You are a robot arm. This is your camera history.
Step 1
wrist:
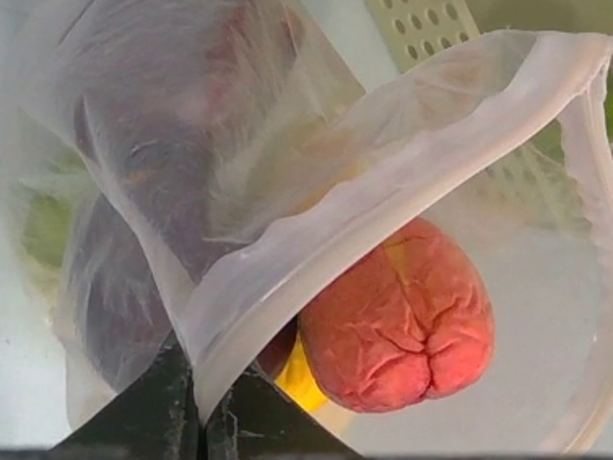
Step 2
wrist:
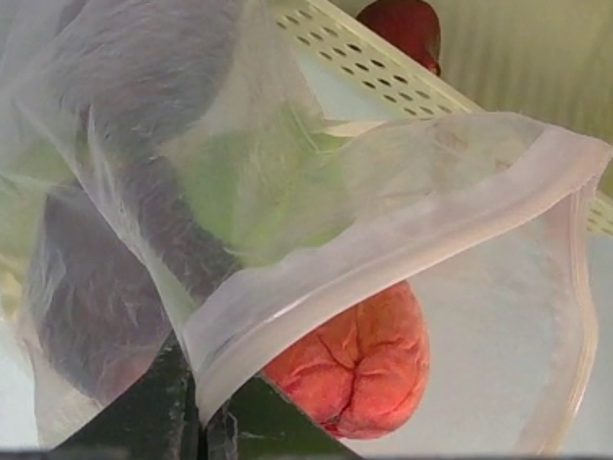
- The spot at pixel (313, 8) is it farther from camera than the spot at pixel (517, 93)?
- No.
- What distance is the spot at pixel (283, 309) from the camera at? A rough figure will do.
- 4 inches.
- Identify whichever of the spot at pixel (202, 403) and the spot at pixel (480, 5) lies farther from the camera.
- The spot at pixel (480, 5).
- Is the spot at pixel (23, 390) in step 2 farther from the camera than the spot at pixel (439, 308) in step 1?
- Yes.
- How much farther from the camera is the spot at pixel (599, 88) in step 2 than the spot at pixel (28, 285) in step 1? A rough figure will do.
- 7 inches.
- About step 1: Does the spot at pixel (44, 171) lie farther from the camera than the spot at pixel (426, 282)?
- Yes.
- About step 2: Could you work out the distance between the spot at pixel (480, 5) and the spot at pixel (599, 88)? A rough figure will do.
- 4 inches.
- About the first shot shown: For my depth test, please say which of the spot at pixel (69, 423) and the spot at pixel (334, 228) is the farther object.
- The spot at pixel (69, 423).
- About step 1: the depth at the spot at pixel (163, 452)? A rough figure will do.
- 3 inches.
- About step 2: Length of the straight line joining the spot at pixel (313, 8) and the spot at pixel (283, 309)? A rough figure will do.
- 9 inches.
